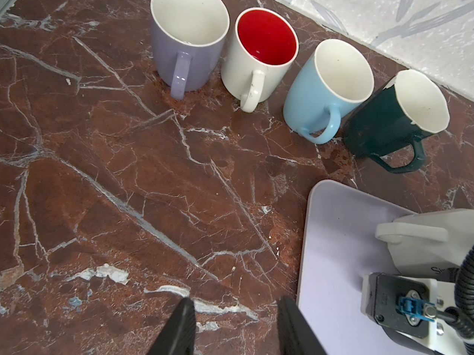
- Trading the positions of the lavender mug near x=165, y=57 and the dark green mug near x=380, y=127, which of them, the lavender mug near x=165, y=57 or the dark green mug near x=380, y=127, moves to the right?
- The lavender mug
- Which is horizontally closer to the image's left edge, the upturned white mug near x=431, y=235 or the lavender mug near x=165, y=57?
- The lavender mug
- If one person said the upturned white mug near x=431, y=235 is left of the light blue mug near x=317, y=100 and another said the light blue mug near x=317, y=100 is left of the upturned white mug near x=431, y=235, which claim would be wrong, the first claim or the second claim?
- The first claim
